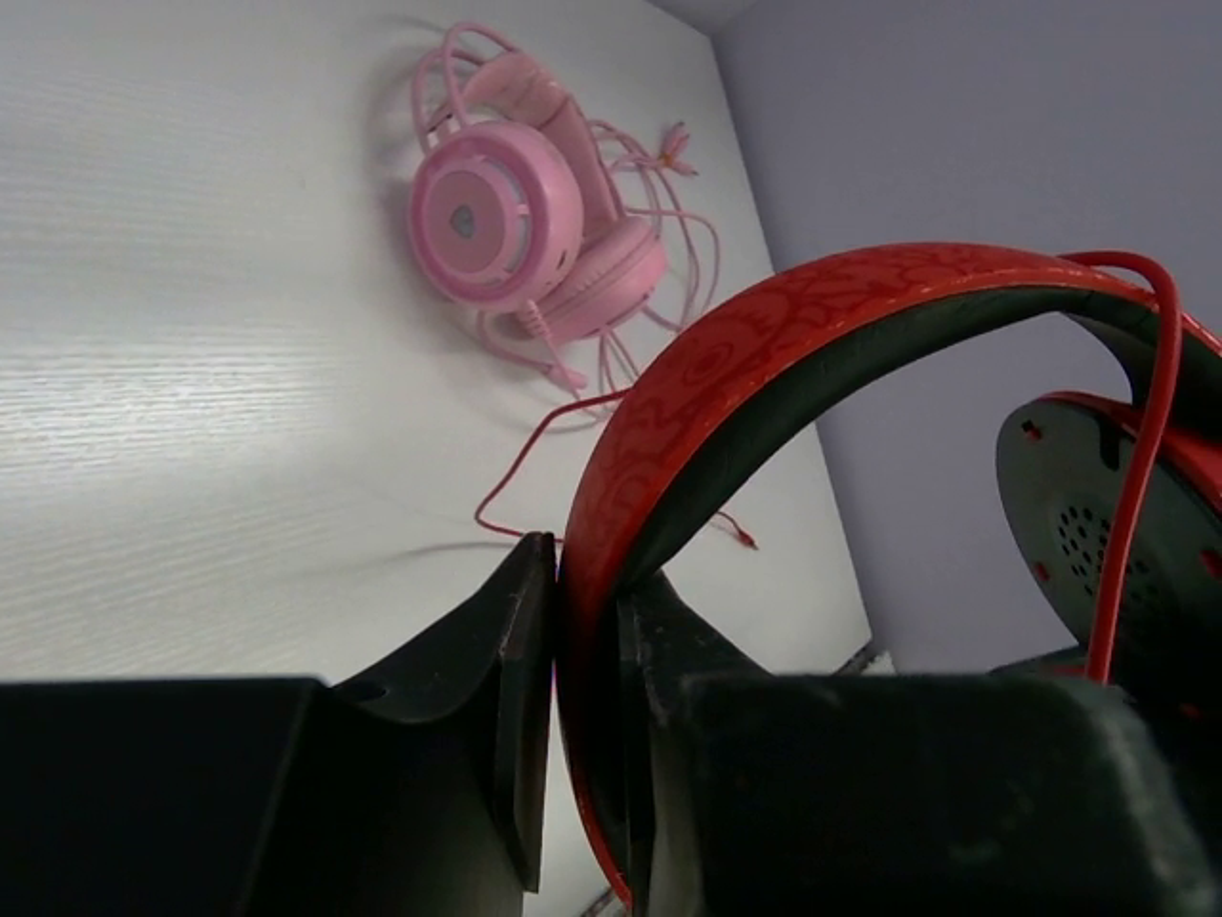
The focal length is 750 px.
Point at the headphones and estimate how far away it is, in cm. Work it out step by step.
Pixel: (524, 230)
Edge pixels: (412, 87), (618, 323)
Span in the image = sqrt((618 - 412)**2 + (323 - 87)**2) = 313 px
Actual span ~ 18.4 cm
Depth = focal length * actual span / span in the image = 750 * 18.4 / 313 = 44.1 cm
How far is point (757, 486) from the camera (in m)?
0.70
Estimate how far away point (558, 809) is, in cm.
43.9
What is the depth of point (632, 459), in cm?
11.2
